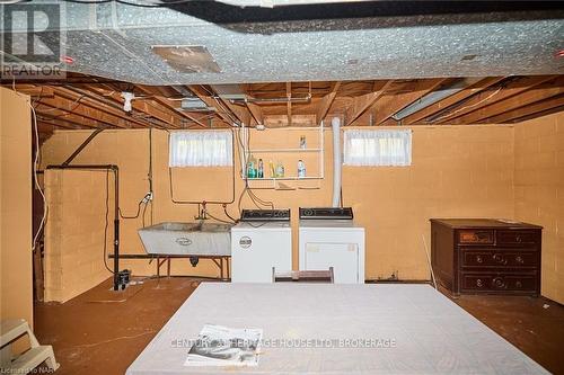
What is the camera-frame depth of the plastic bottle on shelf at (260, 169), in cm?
420.9
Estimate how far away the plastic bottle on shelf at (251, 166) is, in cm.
418.4
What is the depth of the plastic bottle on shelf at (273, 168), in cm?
422.7
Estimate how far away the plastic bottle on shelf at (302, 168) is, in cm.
418.4
